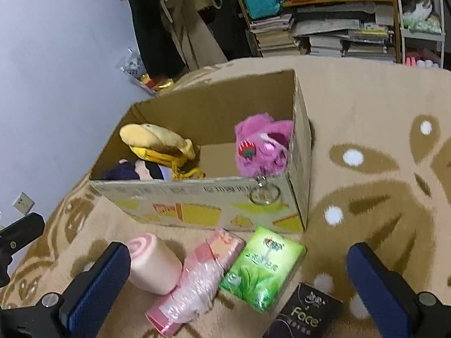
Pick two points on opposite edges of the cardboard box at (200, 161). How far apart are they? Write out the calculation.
Real size ~ 17.7 cm
Edge pixels: (198, 227), (204, 85)
Size in the image = sqrt((204 - 198)**2 + (227 - 85)**2) = 142 px
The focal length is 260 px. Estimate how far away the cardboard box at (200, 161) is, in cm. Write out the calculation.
Depth = focal length * real size / size in the image = 260 * 17.7 / 142 = 32.4 cm
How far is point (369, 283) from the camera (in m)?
0.081
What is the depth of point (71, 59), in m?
0.982
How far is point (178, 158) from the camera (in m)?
0.344
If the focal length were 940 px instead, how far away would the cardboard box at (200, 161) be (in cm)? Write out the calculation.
Depth = focal length * real size / size in the image = 940 * 17.7 / 142 = 117.2 cm
